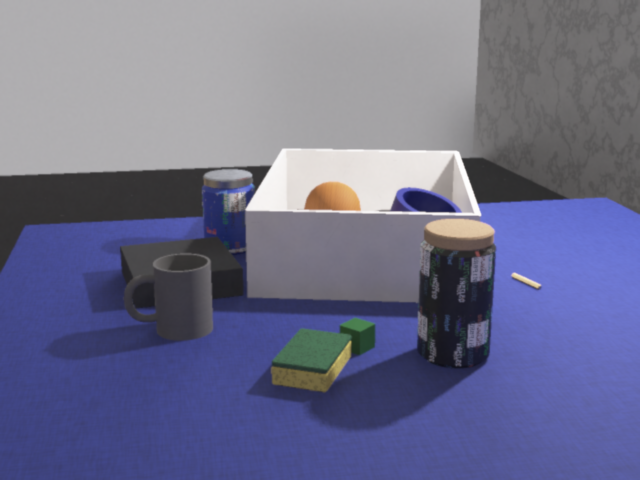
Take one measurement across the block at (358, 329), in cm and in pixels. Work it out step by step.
Actual span ~ 3.9 cm
Edges: (353, 319), (368, 350)
Apparent span = sqrt((368 - 353)**2 + (350 - 319)**2) = 34 px
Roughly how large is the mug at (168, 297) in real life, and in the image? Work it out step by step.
Actual span ~ 10.0 cm
Edges: (124, 299), (211, 296)
Apparent span = sqrt((211 - 124)**2 + (299 - 296)**2) = 87 px
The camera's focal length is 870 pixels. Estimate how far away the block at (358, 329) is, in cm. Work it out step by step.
Depth = focal length * actual span / apparent span = 870 * 3.9 / 34 = 99.8 cm
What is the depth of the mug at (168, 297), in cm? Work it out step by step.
Depth = focal length * actual span / apparent span = 870 * 10.0 / 87 = 100.0 cm
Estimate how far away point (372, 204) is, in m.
1.509
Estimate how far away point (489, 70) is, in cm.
589.2
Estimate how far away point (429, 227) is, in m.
0.938
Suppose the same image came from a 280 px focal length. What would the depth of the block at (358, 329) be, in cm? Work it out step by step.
Depth = focal length * actual span / apparent span = 280 * 3.9 / 34 = 32.1 cm
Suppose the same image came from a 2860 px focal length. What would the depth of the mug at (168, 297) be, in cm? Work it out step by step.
Depth = focal length * actual span / apparent span = 2860 * 10.0 / 87 = 328.7 cm
